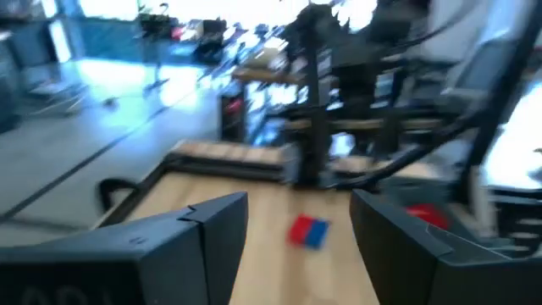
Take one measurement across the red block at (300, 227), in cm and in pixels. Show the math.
Real span ≈ 5.9 cm
Opposite edges: (293, 243), (306, 216)
Apparent span = sqrt((306 - 293)^2 + (243 - 216)^2) = 30 px
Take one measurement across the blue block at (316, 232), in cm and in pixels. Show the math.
Real span ≈ 5.8 cm
Opposite edges: (311, 248), (320, 220)
Apparent span = sqrt((320 - 311)^2 + (248 - 220)^2) = 29 px
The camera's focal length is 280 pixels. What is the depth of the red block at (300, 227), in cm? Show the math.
Distance = focal length * real span / apparent span = 280 * 5.9 / 30 = 55.1 cm
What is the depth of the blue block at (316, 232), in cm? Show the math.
Distance = focal length * real span / apparent span = 280 * 5.8 / 29 = 56.0 cm
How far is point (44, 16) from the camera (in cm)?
346.3
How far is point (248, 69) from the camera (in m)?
1.954
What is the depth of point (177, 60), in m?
4.242
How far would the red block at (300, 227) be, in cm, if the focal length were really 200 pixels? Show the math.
Distance = focal length * real span / apparent span = 200 * 5.9 / 30 = 39.3 cm
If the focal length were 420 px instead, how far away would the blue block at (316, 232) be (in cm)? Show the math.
Distance = focal length * real span / apparent span = 420 * 5.8 / 29 = 84.0 cm
